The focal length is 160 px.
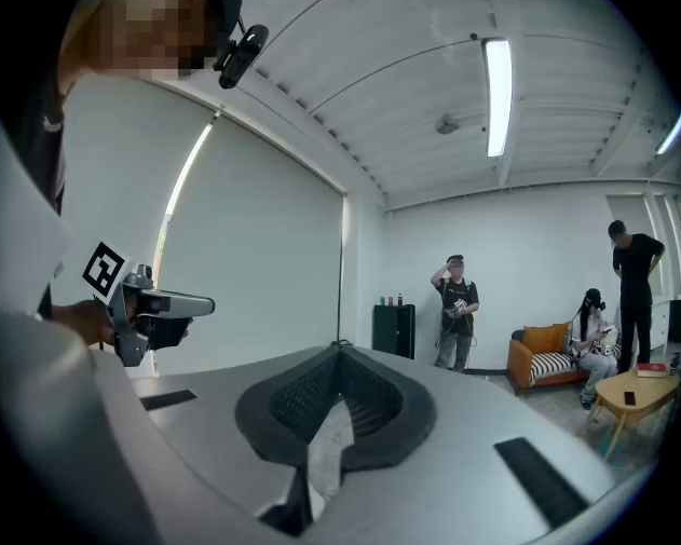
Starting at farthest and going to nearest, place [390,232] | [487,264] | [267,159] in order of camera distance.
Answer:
[390,232] > [487,264] > [267,159]

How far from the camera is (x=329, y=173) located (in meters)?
1.759

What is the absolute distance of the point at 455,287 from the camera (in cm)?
159.3

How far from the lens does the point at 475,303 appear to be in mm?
1407

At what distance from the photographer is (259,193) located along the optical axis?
1168 mm

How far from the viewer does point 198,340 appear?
78.1 cm

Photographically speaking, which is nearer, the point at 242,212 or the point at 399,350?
the point at 242,212

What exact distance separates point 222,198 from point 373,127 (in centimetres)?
161.2

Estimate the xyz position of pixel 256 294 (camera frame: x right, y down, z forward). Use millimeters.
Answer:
(-630, 165, 1141)

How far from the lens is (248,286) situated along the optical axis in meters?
1.096

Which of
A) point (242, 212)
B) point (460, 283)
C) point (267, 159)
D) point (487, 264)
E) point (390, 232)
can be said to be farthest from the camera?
point (390, 232)

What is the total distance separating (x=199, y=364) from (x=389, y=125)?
2587mm

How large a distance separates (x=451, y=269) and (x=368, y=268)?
0.997 m

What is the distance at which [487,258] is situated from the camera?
1808 millimetres

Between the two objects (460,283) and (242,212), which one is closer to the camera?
(242,212)

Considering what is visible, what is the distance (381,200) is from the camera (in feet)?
8.111

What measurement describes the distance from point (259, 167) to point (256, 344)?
1.436 meters

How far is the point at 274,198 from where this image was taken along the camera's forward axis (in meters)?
1.284

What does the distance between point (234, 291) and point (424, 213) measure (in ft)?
9.019

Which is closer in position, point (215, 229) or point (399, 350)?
point (215, 229)

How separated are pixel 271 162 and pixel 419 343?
2930mm

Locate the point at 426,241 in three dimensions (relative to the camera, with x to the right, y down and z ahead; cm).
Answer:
(134.7, -48.3, 234.8)

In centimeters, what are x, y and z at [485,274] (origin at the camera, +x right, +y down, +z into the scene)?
(198.1, 4.4, 181.3)
